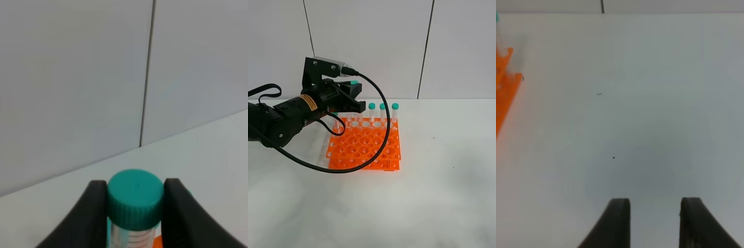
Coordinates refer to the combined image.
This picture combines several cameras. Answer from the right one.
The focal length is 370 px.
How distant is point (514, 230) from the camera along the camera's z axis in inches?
3.92

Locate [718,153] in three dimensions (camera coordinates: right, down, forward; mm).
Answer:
(127, 38, 471)

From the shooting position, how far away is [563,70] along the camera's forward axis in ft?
1.966

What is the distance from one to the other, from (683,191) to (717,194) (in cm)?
4.1

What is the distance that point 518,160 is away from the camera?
1.569 ft

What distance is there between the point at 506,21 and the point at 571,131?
30.8cm

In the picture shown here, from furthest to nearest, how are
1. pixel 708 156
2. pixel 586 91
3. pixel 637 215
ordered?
pixel 586 91 > pixel 708 156 > pixel 637 215

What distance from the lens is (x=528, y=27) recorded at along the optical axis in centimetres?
68.5

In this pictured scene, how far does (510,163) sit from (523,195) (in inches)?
2.12

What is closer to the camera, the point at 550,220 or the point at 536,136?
the point at 550,220

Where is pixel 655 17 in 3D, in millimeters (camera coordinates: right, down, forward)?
(66, -200, 695)

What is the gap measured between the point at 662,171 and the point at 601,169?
76 mm

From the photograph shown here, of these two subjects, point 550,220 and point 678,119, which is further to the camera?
point 678,119

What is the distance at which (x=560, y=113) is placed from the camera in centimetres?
53.3

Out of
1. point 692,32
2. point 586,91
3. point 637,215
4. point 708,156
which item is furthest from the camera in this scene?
point 692,32

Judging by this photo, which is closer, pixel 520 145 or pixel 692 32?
pixel 520 145

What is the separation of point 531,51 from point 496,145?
205 millimetres

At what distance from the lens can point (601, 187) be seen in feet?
1.461

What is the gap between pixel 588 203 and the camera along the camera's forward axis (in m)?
0.431

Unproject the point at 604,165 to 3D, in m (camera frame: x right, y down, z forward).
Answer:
(-0.020, 0.053, 0.467)

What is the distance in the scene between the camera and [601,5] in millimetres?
705

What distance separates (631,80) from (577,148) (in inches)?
6.03

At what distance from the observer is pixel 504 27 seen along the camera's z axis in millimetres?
687
